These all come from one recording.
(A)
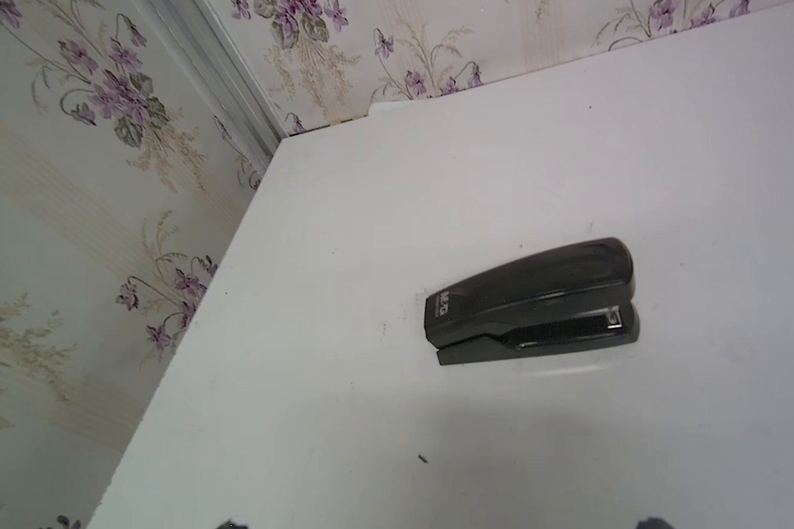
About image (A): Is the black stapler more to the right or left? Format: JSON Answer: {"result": "right"}
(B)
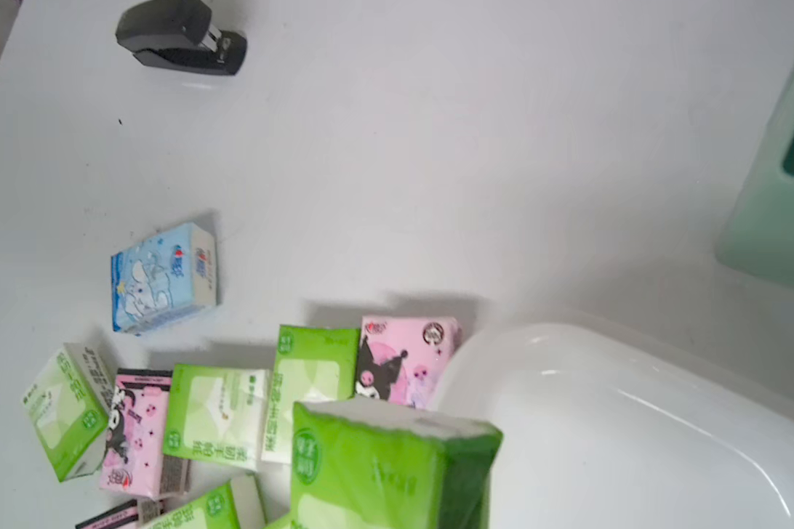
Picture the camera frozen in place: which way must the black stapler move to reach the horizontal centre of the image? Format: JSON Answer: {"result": "right"}
